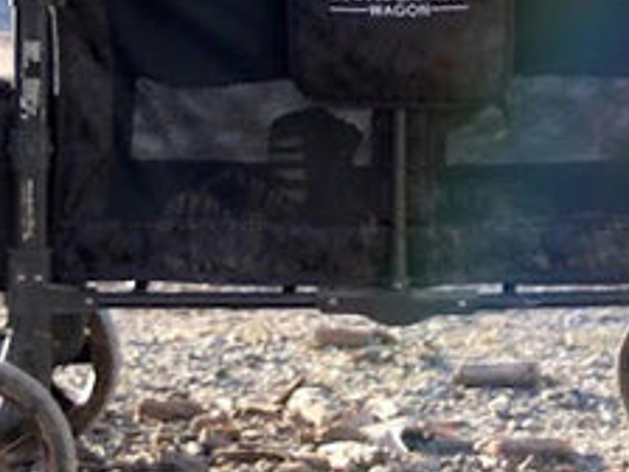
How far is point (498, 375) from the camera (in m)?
5.328
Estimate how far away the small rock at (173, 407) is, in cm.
513.7
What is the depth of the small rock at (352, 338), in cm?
556.2
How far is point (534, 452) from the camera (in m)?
4.906
